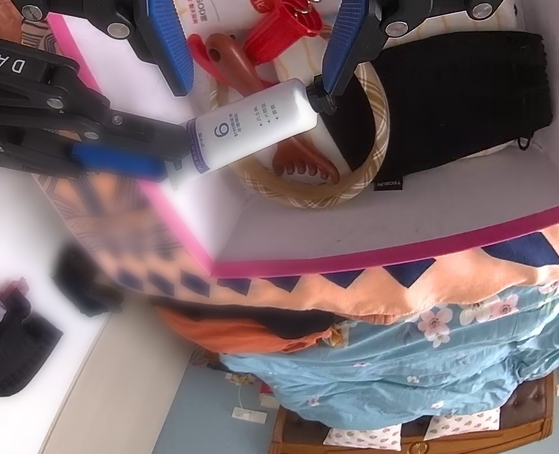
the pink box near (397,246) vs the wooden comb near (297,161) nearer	The pink box.
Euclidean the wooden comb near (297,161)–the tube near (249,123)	12.0 centimeters.
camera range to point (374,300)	40.8 centimeters.
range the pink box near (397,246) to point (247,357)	99.4 centimeters.
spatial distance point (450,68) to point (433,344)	68.5 centimeters.
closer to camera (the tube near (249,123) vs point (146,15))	Point (146,15).
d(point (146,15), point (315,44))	14.9 centimeters.
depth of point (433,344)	65.0 centimeters.
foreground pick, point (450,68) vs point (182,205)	Point (450,68).
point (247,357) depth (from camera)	105.1 centimeters.
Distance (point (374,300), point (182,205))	30.2 centimeters.
